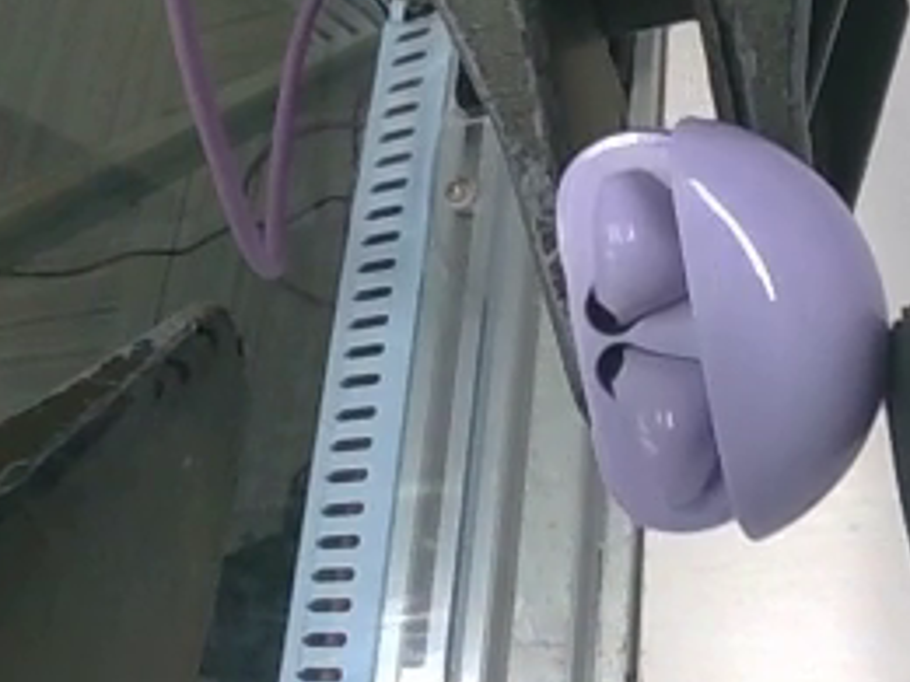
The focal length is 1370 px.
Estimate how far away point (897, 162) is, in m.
0.41
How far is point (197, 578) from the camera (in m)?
0.13
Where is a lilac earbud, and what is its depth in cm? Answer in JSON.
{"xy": [726, 292], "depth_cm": 14.3}
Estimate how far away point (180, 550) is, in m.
0.12
